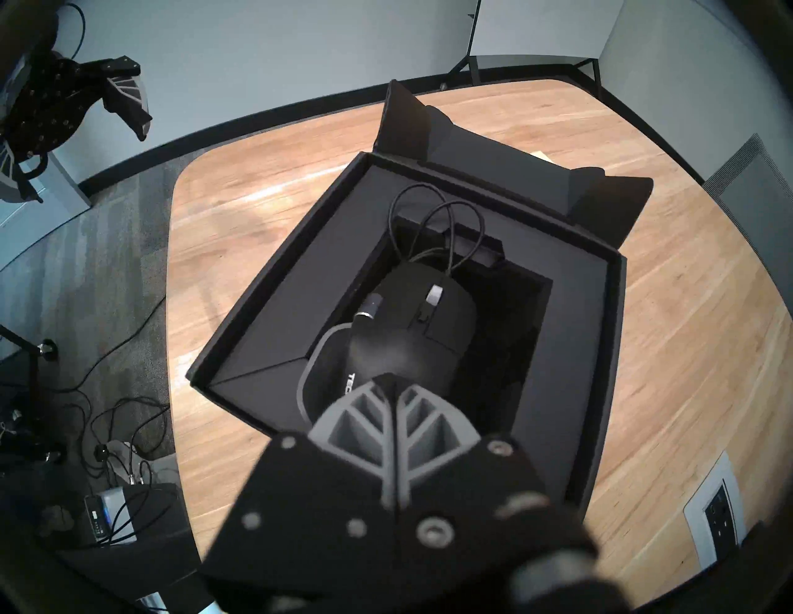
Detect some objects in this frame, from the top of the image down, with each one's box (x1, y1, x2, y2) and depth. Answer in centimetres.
whiteboard: [470, 0, 623, 58]; 151.8 cm
black cardboard box: [187, 82, 652, 513]; 20.7 cm

